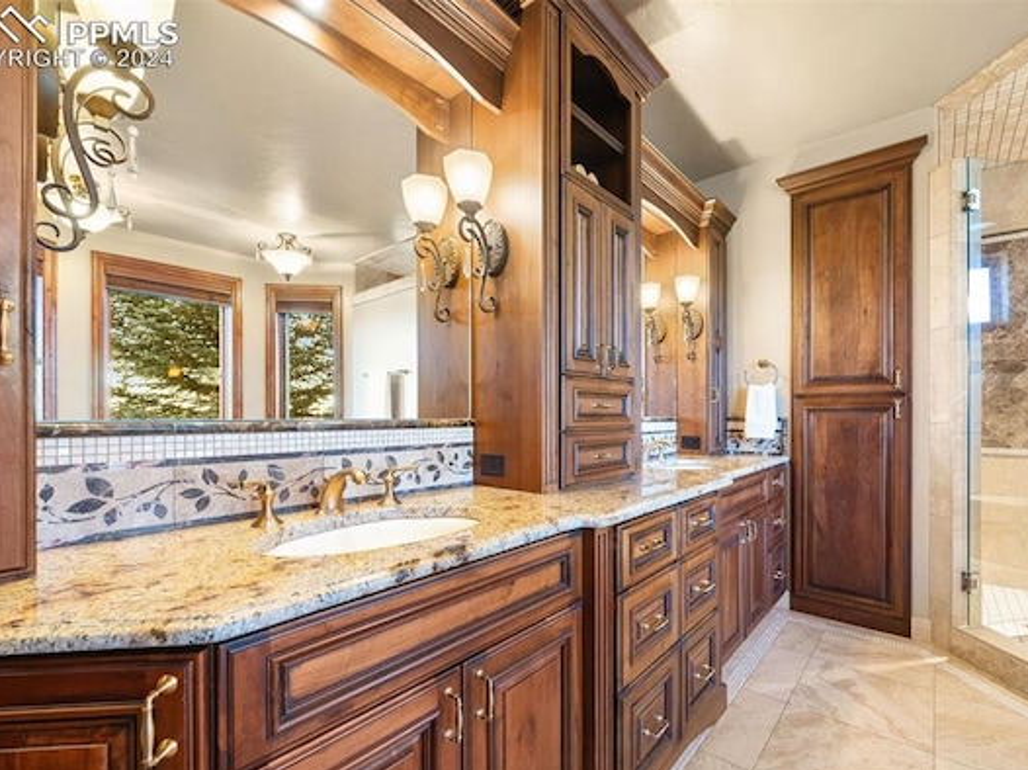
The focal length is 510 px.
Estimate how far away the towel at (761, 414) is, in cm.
291.2
